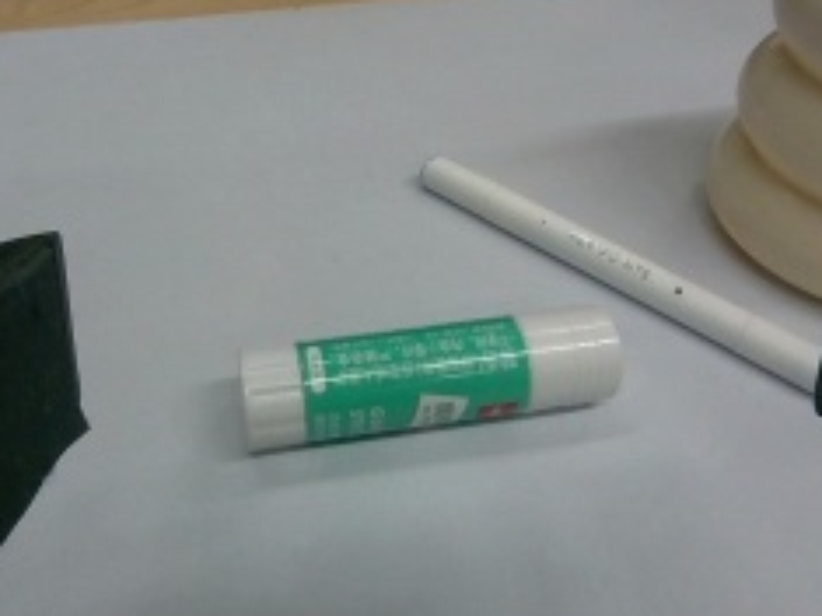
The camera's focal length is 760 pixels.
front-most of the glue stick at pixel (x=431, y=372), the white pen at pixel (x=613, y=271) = glue stick
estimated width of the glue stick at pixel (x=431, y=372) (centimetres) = 2.5
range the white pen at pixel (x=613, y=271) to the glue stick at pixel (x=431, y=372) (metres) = 0.084
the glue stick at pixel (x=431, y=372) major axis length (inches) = 3.8
